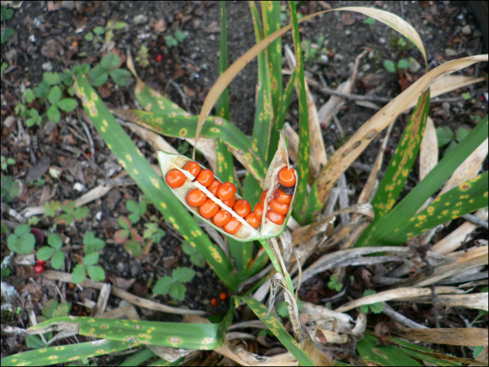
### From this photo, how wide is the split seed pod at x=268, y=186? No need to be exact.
Approximately 53 millimeters

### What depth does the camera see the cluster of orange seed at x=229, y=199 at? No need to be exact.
Approximately 154 millimeters

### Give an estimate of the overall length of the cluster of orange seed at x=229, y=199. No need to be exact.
Approximately 50 millimeters

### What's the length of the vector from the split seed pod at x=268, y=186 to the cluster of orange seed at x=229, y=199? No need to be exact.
Approximately 17 millimeters

